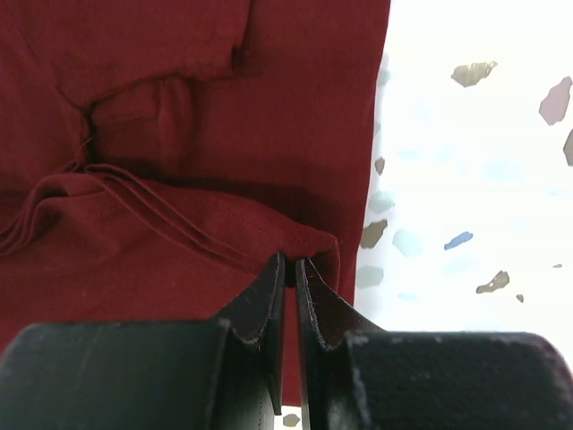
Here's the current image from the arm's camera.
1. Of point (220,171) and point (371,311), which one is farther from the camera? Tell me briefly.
That would be point (371,311).
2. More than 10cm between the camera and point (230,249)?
Yes.
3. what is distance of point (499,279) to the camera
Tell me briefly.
Point (499,279) sits about 19.4cm away.
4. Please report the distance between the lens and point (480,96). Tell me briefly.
Approximately 16.3cm.
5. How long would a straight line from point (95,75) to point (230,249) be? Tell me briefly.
About 11.3cm, straight-line.
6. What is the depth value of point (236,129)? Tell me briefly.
Roughly 17.6cm from the viewpoint.
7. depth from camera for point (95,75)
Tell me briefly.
Roughly 17.6cm from the viewpoint.
